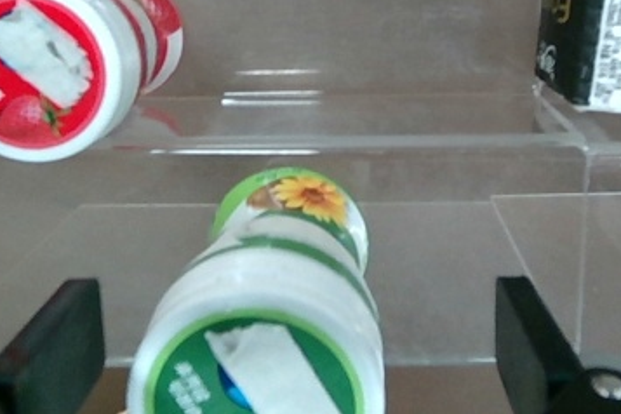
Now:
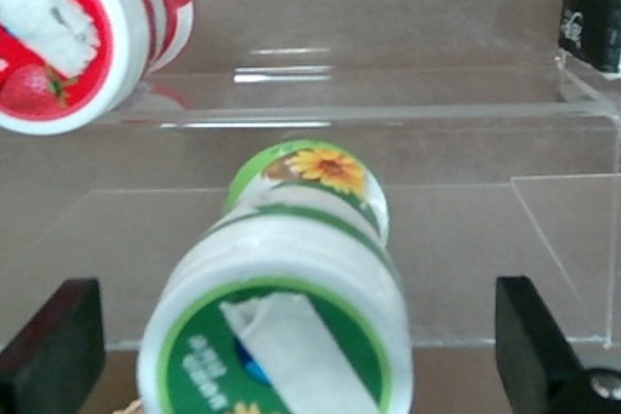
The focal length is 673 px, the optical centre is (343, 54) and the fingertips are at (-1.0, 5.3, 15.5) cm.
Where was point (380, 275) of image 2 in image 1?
[355, 306]
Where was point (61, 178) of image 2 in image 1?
[53, 197]
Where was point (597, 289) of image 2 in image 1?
[567, 311]
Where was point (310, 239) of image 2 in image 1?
[290, 272]
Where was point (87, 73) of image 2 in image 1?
[81, 104]
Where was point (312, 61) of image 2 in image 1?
[298, 85]
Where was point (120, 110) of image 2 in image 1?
[112, 136]
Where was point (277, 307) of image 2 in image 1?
[258, 336]
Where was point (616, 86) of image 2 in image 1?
[587, 116]
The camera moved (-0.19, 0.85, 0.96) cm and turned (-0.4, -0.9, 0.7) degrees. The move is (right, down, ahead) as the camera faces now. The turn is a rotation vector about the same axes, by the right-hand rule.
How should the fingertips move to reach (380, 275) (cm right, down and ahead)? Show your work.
Same point in image 1: (355, 306)
Lens distortion: small
Corrected for the turn = (355, 306) rotated by (0.4, 0.9, -0.7) degrees = (369, 301)
Parallax in y = 301 − 275 = 26 px
Pixels from centre = 301 − 54 = 247 px
Depth = (focal length × move down − pixels from centre × move ahead) ÷ parallax = (673 × 0.85 − 247 × 0.96) ÷ 26 = (572.05 − 237.12) ÷ 26 = 334.93 ÷ 26 = 12.9 cm
Right of the camera = (x − centre x) × depth ÷ focal length = (380 − 343) × 12.9 ÷ 673 = 0.7 cm
Down from the camera = (y − centre y) × depth ÷ focal length = (275 − 54) × 12.9 ÷ 673 = 4.2 cm
Offset = (right, down, depth) − fingertips = (0.7, 4.2, 12.9) − (-1.0, 5.3, 15.5) = (1.7, -1.1, -2.6) cm
Between the fingers? maybe
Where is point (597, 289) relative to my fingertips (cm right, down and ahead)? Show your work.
Same point in image 1: (567, 311)
Lens distortion: small
Corrected for the turn = (567, 311) rotated by (0.4, 0.9, -0.7) degrees = (581, 304)
Parallax in x = 581 − 597 = -16 px
Pixels from centre = 581 − 343 = 238 px
Depth = (focal length × move right − pixels from centre × move ahead) ÷ parallax = (673 × (-0.19) − 238 × 0.96) ÷ (-16) = (-127.87 − 228.48) ÷ (-16) = -356.35 ÷ (-16) = 22.3 cm
Right of the camera = (x − centre x) × depth ÷ focal length = (597 − 343) × 22.3 ÷ 673 = 8.4 cm
Down from the camera = (y − centre y) × depth ÷ focal length = (289 − 54) × 22.3 ÷ 673 = 7.8 cm
Offset = (right, down, depth) − fingertips = (8.4, 7.8, 22.3) − (-1.0, 5.3, 15.5) = (9.4, 2.5, 6.8) cm
Between the fingers? no
